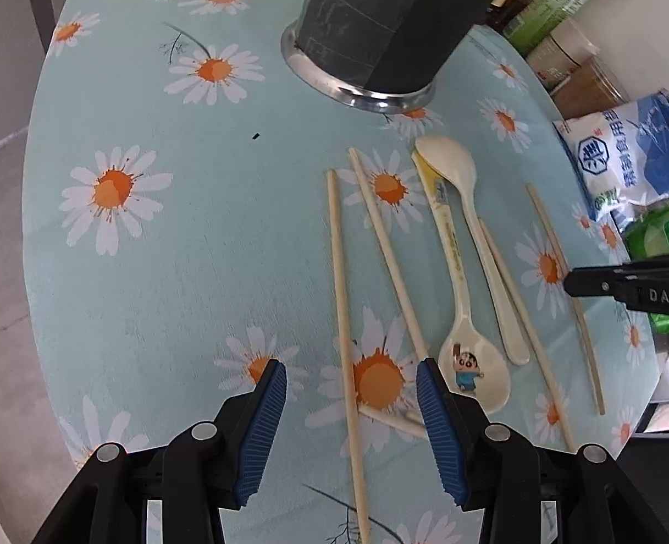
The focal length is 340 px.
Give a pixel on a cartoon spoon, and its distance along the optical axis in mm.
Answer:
(469,356), 168 mm

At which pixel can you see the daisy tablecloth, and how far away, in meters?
[145, 273], 0.136 meters

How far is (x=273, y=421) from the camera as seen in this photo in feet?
0.32

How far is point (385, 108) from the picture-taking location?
0.663 feet

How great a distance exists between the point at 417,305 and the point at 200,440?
12.7 centimetres

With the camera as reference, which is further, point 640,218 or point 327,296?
point 640,218

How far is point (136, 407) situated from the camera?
0.389 ft

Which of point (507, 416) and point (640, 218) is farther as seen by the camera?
point (640, 218)

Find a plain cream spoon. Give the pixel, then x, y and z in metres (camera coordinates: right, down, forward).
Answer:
(469,224), at (0.081, -0.029, 0.191)

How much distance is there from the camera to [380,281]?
0.17m

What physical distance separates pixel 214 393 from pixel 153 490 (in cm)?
6.9

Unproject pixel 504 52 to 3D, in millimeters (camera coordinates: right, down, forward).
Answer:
(193, -259, 298)

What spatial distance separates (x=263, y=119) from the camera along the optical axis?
0.576 ft

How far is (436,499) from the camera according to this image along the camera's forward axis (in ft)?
0.47

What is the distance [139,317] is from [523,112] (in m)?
0.34

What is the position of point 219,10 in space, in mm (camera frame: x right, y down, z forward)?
(-93, -203, 195)

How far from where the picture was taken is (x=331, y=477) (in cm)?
13.3

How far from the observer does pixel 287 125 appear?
17.9 cm

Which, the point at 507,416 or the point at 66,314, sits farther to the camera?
the point at 507,416

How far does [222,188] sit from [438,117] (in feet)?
0.52

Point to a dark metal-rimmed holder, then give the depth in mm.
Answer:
(381, 9), 136 mm
